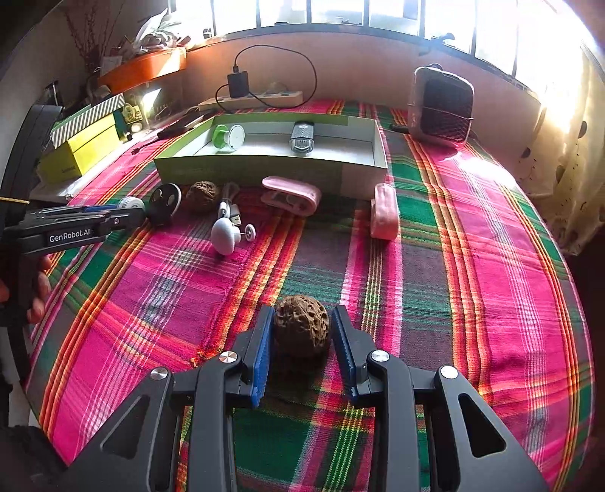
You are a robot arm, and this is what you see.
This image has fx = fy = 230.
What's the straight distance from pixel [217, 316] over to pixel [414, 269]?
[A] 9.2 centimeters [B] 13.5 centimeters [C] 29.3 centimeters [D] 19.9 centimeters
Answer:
B
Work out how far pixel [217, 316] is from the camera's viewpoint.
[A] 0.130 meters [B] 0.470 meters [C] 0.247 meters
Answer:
A
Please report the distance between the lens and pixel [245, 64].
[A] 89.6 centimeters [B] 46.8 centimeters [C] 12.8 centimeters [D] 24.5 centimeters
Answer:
B
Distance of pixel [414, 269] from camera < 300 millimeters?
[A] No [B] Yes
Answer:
B
